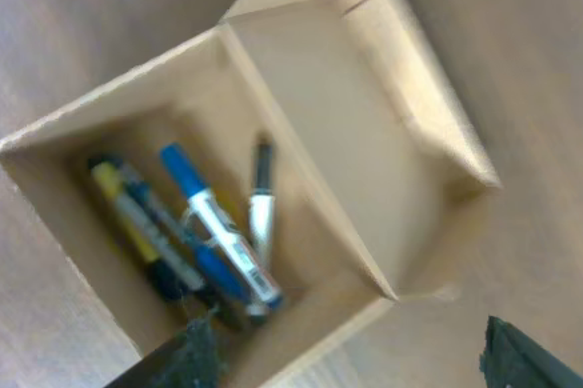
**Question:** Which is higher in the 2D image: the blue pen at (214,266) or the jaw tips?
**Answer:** the blue pen at (214,266)

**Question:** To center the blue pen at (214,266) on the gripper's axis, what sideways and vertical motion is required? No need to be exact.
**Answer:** 11 cm left; 12 cm down

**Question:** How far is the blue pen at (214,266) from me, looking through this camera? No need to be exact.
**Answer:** 32 cm

